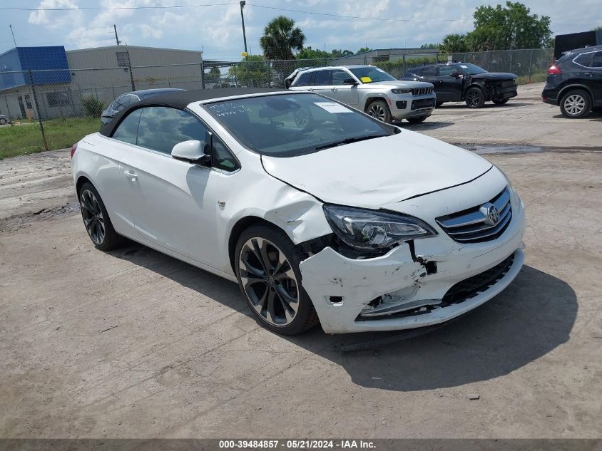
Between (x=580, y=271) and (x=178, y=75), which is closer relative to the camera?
(x=580, y=271)

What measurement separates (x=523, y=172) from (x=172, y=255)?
5.44 m

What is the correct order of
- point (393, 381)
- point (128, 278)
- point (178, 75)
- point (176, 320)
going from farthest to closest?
point (178, 75), point (128, 278), point (176, 320), point (393, 381)

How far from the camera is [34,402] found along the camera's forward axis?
324 centimetres

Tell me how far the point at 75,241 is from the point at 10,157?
10150 millimetres

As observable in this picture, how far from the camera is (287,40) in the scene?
154 ft

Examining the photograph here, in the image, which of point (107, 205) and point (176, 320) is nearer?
point (176, 320)

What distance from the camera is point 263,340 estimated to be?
3722 millimetres

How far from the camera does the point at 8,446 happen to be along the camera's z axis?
9.42 ft

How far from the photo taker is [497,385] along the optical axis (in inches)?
117

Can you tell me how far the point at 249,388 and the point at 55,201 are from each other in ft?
21.6

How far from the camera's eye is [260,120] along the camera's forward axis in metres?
4.36

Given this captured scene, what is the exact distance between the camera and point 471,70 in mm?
19364

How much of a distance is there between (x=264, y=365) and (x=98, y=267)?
2.73 meters

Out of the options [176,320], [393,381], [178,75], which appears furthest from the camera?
[178,75]

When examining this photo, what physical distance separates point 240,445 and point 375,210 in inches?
58.5

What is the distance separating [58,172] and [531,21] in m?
83.0

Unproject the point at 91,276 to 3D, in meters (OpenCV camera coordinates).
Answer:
(-2.01, 0.49, 5.18)

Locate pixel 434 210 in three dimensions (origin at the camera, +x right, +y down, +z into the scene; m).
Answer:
(0.79, -0.09, 3.18)

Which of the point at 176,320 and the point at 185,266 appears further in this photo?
the point at 185,266

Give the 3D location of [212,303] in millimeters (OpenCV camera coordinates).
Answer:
(-722, 632, 4382)

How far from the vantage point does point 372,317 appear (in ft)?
10.6

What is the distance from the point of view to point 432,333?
3.59 m
